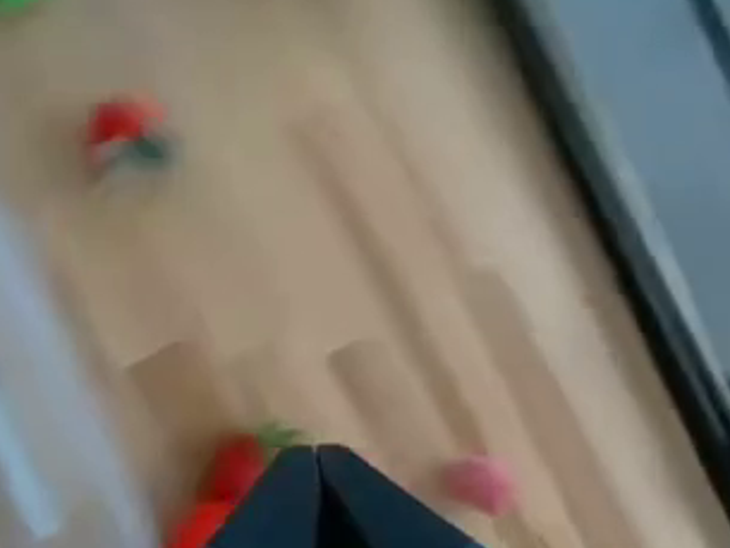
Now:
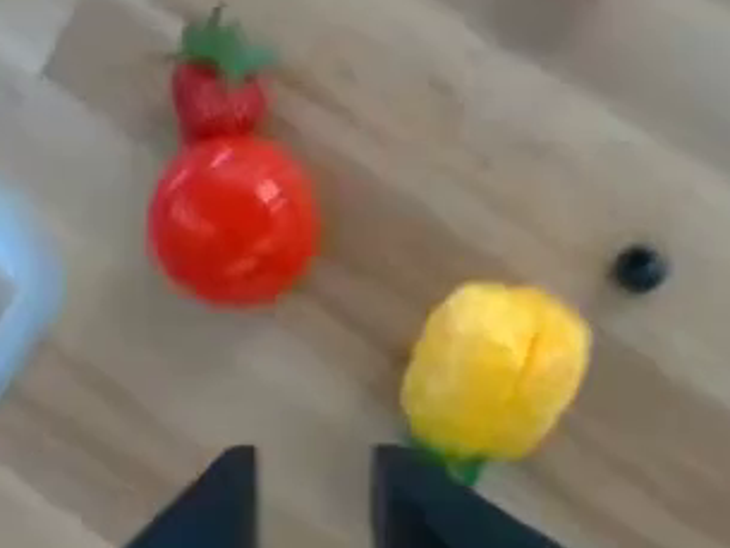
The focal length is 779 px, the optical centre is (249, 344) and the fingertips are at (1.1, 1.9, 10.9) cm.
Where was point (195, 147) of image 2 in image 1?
[203, 503]
